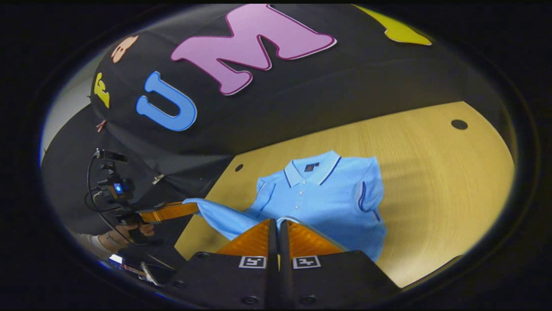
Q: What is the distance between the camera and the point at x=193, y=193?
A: Approximately 97.5 cm.
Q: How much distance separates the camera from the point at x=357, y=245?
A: It's about 21.5 cm away.
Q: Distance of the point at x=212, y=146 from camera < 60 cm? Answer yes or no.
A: no
